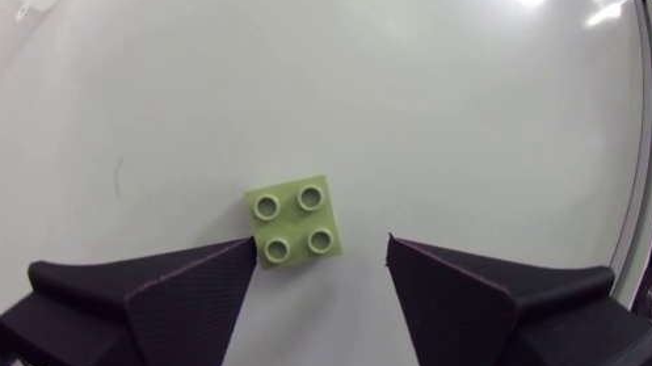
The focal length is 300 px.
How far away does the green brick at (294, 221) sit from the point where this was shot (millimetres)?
113 millimetres.
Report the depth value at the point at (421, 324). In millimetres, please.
78 millimetres.
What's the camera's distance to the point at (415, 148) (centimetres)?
13.3 centimetres.
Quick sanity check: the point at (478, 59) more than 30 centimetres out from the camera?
No.
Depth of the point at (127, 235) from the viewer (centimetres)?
11.9 centimetres.
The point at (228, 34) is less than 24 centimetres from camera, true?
Yes.
